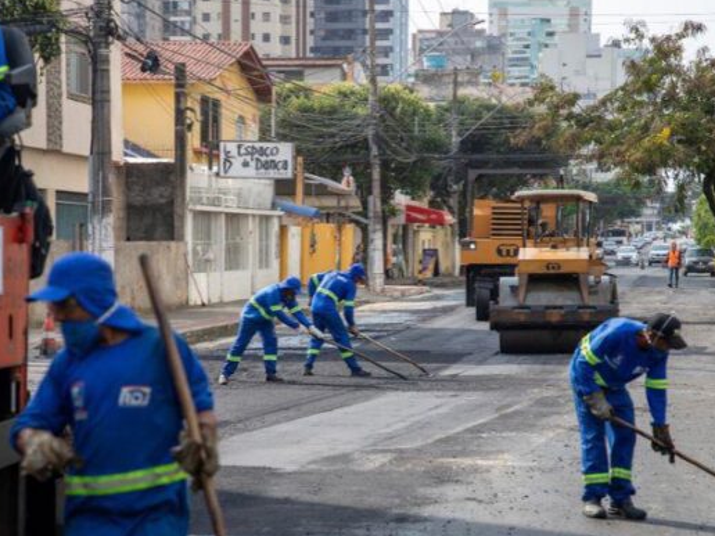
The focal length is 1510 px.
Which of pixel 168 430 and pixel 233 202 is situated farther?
pixel 233 202

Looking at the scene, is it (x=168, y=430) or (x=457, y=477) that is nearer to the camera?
(x=168, y=430)

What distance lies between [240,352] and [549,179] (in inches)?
2390

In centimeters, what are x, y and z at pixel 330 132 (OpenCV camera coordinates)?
(-110, -553, 6167)

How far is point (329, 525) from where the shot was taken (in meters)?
9.48

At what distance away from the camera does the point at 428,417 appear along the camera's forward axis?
15.4 m

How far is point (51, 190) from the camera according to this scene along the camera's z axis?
105ft

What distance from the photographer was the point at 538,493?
1069 centimetres

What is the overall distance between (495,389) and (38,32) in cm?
878

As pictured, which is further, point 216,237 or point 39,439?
point 216,237

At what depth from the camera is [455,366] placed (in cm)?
2194

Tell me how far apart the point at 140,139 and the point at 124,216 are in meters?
6.48

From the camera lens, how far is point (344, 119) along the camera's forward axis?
62.5m

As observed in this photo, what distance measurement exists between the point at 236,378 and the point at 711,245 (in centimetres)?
5080

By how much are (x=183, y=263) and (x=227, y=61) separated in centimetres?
1072

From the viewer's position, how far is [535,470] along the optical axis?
11774mm

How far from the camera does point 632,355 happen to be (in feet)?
32.1

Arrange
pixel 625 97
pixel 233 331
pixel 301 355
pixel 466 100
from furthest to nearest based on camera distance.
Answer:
pixel 466 100, pixel 625 97, pixel 233 331, pixel 301 355

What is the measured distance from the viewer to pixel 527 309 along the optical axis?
77.1 ft

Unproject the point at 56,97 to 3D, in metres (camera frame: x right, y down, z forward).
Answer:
(-6.27, -3.55, 31.38)

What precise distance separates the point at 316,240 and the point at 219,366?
3353 cm

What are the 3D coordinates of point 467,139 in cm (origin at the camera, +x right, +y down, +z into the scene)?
(527, -617, 7262)

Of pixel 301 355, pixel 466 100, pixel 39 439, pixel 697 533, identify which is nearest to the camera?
pixel 39 439
